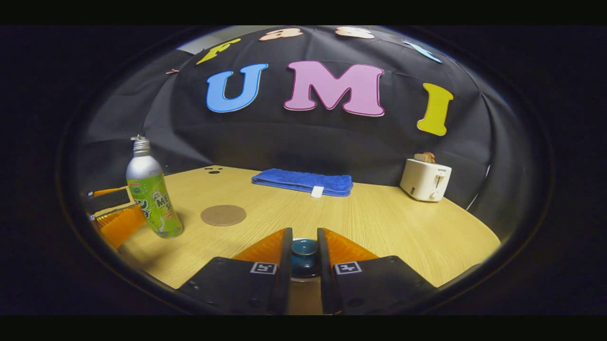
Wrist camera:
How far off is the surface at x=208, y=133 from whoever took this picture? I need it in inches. 22.1 inches or so.
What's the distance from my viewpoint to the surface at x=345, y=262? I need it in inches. It's roughly 3.0 inches from the lens.
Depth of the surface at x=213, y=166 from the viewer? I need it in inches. I'd say 26.2 inches.
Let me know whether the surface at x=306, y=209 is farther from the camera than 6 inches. yes
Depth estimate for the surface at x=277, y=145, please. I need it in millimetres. It's roughly 555 millimetres from the lens.
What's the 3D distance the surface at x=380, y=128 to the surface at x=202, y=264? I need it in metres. roughly 0.633 metres
